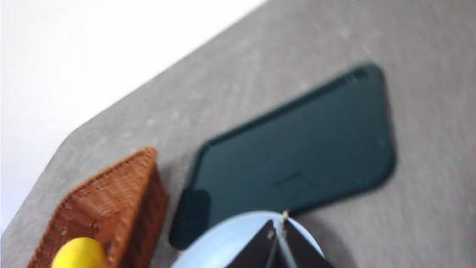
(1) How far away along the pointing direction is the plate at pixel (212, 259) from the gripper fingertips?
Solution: 20 centimeters
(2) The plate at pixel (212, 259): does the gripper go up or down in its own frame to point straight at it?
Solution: down
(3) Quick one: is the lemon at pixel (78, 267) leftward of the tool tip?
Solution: yes
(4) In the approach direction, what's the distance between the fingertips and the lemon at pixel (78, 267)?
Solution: 24 centimeters
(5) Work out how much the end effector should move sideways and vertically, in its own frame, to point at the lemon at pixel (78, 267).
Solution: 21 centimeters left / 19 centimeters down
